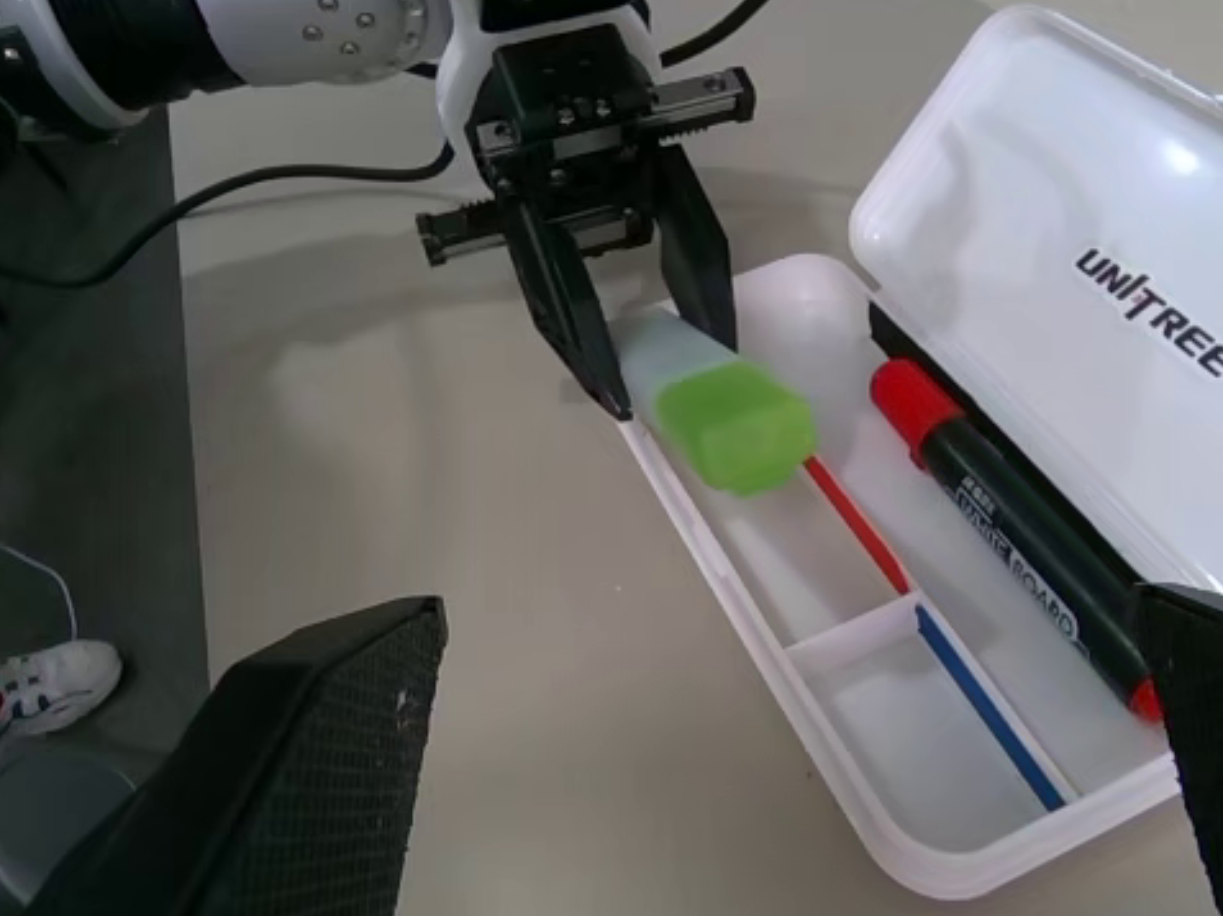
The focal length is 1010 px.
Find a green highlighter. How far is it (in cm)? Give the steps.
Position in the image: (737, 424)
Edges: (662, 440), (742, 360)
Size in pixels = √((742 − 662)² + (440 − 360)²) = 113 px
Real size ≈ 2.9 cm
Distance = focal length × real size / size in pixels = 1010 × 2.9 / 113 = 25.9 cm
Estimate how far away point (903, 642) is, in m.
0.243
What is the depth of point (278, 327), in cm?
34.8
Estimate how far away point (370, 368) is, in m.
0.330
